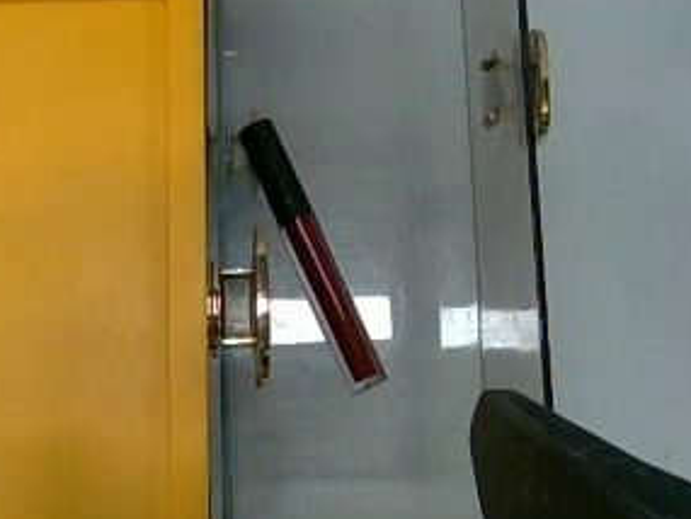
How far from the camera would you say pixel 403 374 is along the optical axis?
0.430 metres

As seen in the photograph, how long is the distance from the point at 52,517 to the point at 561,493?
4.55 inches

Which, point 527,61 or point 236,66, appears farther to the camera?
point 236,66

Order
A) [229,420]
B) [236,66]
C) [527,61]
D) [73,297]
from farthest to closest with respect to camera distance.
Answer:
[236,66] → [229,420] → [527,61] → [73,297]

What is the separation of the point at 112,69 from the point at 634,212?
30.7 cm

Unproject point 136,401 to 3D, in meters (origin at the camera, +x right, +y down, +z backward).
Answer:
(-0.044, 0.030, -0.194)

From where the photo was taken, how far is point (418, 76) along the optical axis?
45.7 centimetres

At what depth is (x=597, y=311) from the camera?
443 mm

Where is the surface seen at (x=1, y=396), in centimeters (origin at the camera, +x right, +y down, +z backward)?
(-7.3, 2.9, -19.2)

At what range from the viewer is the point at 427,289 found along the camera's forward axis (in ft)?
1.438

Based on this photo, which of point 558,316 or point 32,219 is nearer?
point 32,219

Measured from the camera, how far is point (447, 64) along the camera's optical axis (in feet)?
1.508

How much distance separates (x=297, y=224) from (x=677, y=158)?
179 millimetres

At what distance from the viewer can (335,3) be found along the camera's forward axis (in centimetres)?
46.1

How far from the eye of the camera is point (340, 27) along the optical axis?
45.9 cm

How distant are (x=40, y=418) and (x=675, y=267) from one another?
1.099 ft

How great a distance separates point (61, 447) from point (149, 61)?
0.281 ft

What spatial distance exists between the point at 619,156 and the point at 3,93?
1.062 ft

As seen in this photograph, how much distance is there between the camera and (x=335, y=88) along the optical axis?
1.486 feet

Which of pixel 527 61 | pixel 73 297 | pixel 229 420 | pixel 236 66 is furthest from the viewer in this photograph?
pixel 236 66

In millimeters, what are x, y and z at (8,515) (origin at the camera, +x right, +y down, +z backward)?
(-70, 53, -188)

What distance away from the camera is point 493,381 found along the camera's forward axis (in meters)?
0.418
